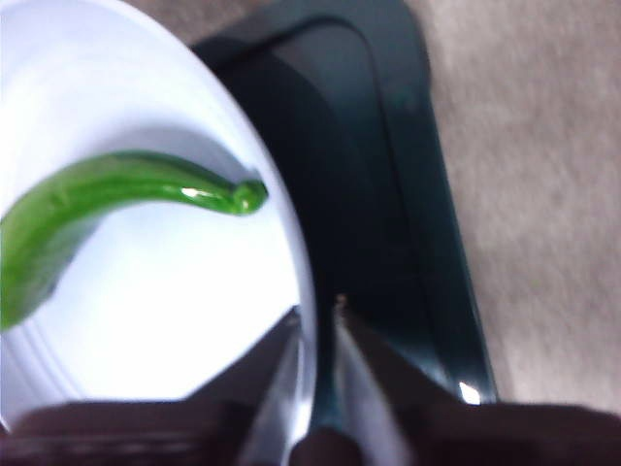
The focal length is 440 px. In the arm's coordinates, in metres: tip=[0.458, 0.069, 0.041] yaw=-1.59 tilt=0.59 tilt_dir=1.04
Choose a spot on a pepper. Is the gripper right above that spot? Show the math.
Pepper: at (108, 193)
Spot straight below the gripper: (321, 336)
Error right in the picture ≈ -0.075 m
Error up in the picture ≈ 0.039 m
Picture right, in the arm's axes = (cos(yaw), sin(yaw)) = (cos(-1.59), sin(-1.59)) = (-0.019, -1.000)
Picture up, in the arm's axes = (-sin(yaw), cos(yaw)) = (1.000, -0.019)
Move = error right × picture right + error up × picture up = -0.075 × (-0.019, -1.000) + 0.039 × (1.000, -0.019) = (0.040, 0.074) m
New position = tip + move = (0.458, 0.069) + (0.040, 0.074) = (0.498, 0.143) m
Distance to move = √(0.040² + 0.074²) = 0.084 m
Lined up (within 0.02 m)? 0.084 ≥ 0.02, so no
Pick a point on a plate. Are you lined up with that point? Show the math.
Plate: at (147, 321)
Spot straight below the gripper: (321, 336)
Error right in the picture ≈ -0.091 m
Error up in the picture ≈ -0.014 m, after correcting for the viewing angle (in raw pixels, the point is above the landing spot)
Picture right, in the arm's axes = (cos(yaw), sin(yaw)) = (cos(-1.59), sin(-1.59)) = (-0.019, -1.000)
Picture up, in the arm's axes = (-sin(yaw), cos(yaw)) = (1.000, -0.019)
Move = error right × picture right + error up × picture up = -0.091 × (-0.019, -1.000) + (-0.014) × (1.000, -0.019) = (-0.012, 0.091) m
New position = tip + move = (0.458, 0.069) + (-0.012, 0.091) = (0.446, 0.160) m
Distance to move = √((-0.012)² + 0.091²) = 0.092 m
Lined up (within 0.02 m)? 0.092 ≥ 0.02, so no
